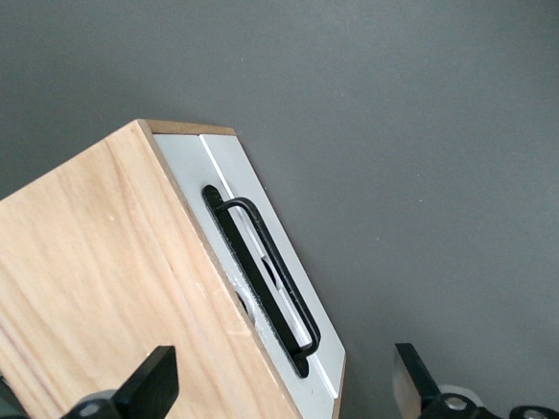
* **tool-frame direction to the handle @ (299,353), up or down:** down
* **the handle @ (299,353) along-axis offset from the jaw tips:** 192 mm
